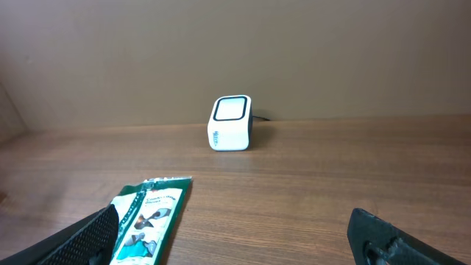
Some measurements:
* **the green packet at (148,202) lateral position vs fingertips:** 136mm to the left
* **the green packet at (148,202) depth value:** 377mm
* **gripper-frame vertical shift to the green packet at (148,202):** 188mm down
